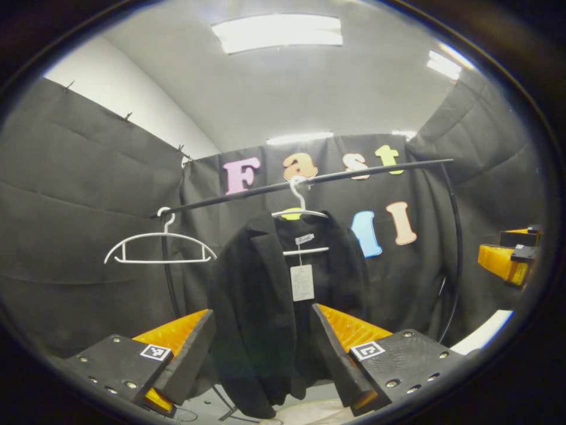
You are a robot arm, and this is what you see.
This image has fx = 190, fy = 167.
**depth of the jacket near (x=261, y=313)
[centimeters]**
Relative to the camera, the jacket near (x=261, y=313) sits at a depth of 32 cm.

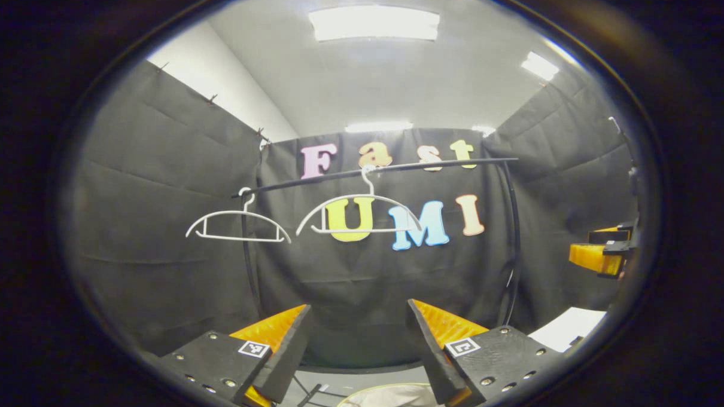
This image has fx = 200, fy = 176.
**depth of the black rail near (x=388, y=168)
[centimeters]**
Relative to the camera, the black rail near (x=388, y=168) sits at a depth of 57 cm.

